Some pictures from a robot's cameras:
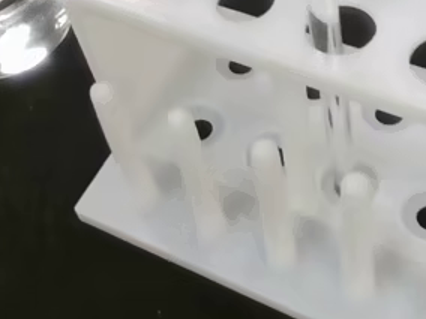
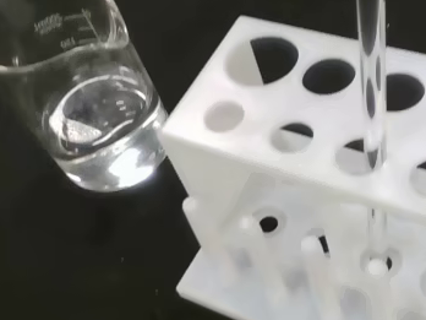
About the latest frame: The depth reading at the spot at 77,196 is forty-one centimetres.
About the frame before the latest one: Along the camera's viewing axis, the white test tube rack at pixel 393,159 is thirty-one centimetres out.
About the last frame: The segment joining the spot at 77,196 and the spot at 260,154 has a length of sixteen centimetres.
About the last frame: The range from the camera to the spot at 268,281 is thirty-two centimetres.
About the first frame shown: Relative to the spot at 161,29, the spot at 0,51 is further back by ten centimetres.
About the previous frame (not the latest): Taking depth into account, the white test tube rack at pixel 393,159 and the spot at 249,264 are six centimetres apart.
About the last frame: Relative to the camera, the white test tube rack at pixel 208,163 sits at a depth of thirty-one centimetres.
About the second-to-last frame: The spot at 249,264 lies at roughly thirty centimetres from the camera.
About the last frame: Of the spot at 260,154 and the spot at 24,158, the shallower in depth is the spot at 260,154.
